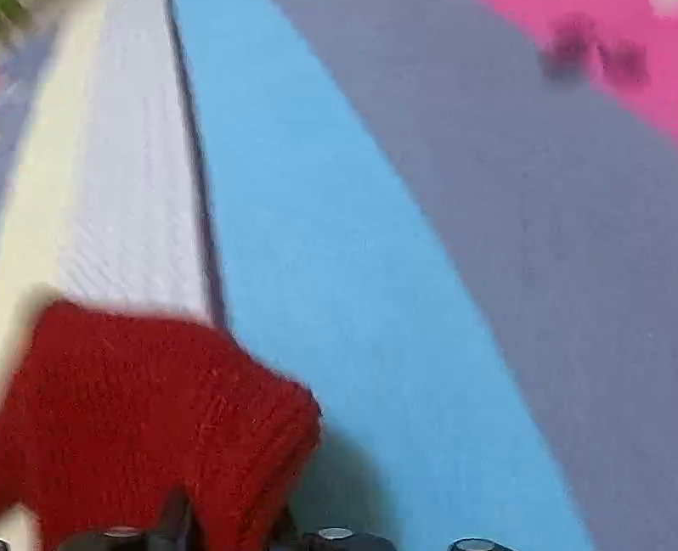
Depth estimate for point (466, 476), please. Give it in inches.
Close to 7.5 inches.
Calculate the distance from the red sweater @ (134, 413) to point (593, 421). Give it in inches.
5.4 inches
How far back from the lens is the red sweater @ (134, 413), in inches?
Somewhere near 6.2 inches.
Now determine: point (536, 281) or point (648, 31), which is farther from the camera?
Point (648, 31) is further.
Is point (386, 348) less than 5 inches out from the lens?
Nope.
